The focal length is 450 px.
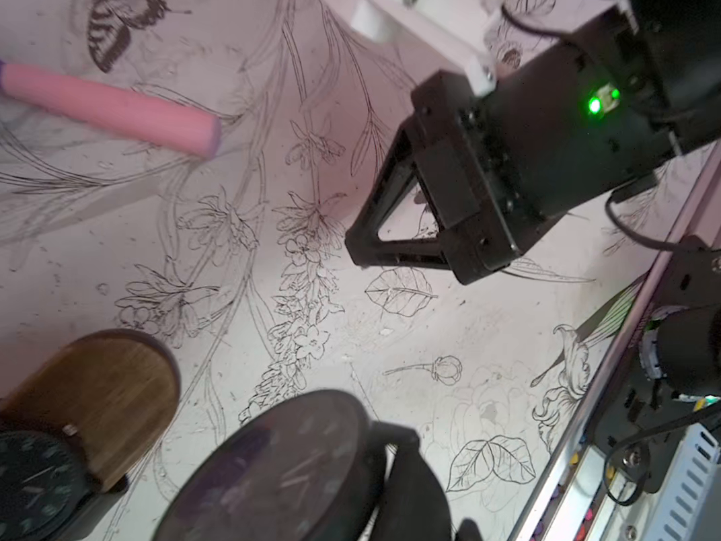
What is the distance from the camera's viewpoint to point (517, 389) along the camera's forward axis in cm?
31.2

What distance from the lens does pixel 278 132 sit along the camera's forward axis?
327mm

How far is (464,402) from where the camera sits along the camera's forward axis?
0.305 m

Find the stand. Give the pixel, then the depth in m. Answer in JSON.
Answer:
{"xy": [131, 382], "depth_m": 0.206}

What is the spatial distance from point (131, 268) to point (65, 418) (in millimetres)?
114

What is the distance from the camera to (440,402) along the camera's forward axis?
0.303m

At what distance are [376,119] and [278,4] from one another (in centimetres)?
10.1

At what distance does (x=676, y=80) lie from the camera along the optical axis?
0.127 m

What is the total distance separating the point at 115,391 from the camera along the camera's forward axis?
204 mm

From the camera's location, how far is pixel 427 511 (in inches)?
3.40

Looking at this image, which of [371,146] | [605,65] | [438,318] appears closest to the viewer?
[605,65]

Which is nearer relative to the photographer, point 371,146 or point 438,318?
point 438,318

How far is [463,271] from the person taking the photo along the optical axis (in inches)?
6.53

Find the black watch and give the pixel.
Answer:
(264, 506)

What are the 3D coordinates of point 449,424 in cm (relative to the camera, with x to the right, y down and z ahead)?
(6.2, 9.9, 30.1)

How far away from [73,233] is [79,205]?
0.051 ft

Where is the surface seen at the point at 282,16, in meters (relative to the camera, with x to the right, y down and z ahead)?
(-0.051, -0.168, 0.346)

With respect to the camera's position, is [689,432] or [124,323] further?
[689,432]

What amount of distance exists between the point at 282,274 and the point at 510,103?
0.187m
